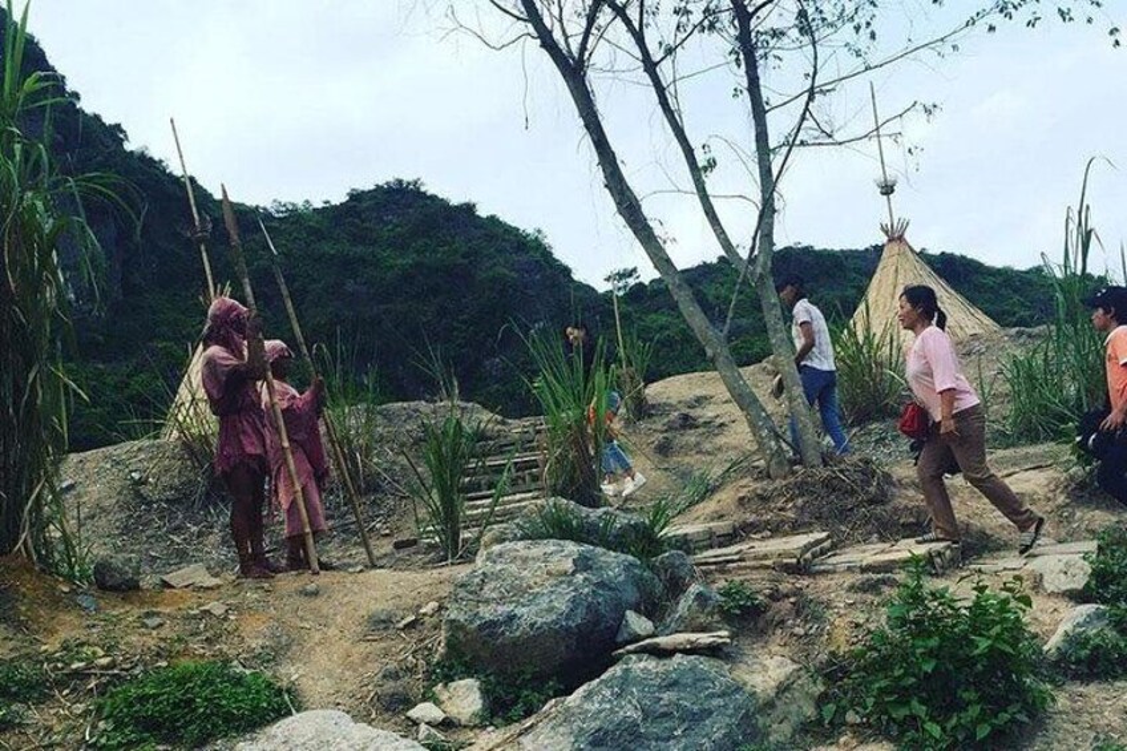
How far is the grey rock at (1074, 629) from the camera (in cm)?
420.5
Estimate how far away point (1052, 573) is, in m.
4.695
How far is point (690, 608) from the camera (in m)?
4.512
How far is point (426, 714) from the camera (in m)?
4.266
